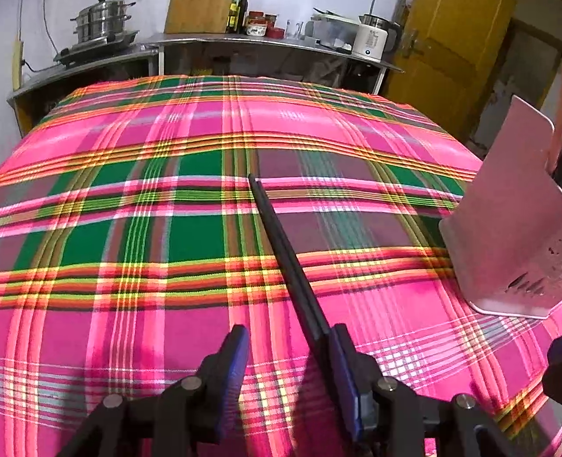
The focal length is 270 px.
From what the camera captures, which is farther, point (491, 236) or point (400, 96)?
point (400, 96)

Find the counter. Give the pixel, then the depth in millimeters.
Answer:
(73, 233), 144 millimeters

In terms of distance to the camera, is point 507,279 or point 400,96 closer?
point 507,279

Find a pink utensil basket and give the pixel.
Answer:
(519, 233)

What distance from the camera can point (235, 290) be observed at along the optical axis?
0.453 feet

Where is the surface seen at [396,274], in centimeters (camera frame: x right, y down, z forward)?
(7.4, 2.8, 16.1)

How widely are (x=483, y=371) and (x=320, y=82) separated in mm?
1555

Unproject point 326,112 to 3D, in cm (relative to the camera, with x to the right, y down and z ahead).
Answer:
(6.1, -16.1, 34.4)

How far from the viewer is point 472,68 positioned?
1.183 meters

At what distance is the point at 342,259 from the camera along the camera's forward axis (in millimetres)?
164

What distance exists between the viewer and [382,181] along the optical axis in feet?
0.781

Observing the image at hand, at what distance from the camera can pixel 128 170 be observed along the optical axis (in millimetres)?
195

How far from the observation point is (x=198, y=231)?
6.36 inches

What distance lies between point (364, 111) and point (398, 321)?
0.379 m

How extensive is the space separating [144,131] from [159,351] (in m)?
0.225

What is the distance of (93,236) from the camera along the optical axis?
0.145 metres

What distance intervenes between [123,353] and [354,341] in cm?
11.6

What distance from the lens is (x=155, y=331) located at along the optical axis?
0.374 ft

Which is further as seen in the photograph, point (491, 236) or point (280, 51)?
point (280, 51)
